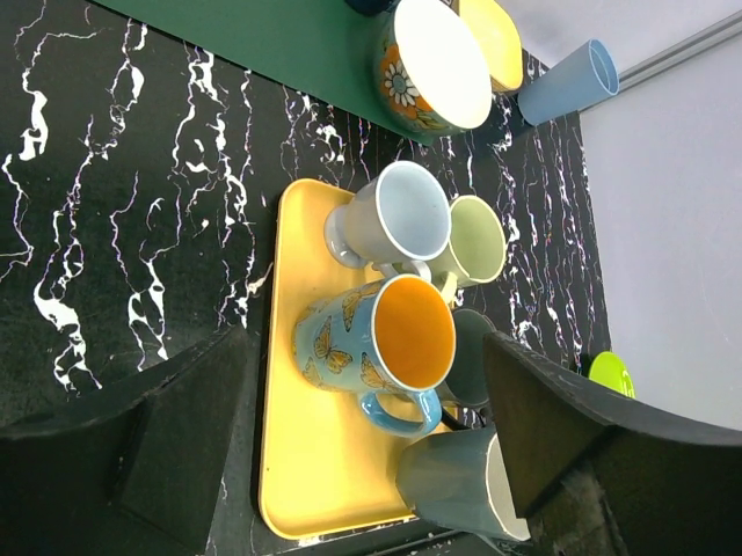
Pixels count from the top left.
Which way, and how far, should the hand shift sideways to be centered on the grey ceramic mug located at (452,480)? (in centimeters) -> Right by 6.4 centimetres
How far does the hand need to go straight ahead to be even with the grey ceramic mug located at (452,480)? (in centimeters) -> Roughly 2.8 centimetres
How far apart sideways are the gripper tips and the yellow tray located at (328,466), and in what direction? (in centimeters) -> Left by 3.6 centimetres
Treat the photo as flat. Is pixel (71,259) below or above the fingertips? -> Above
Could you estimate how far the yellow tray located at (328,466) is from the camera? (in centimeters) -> Roughly 38.8 centimetres
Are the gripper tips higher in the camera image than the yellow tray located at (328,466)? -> Yes
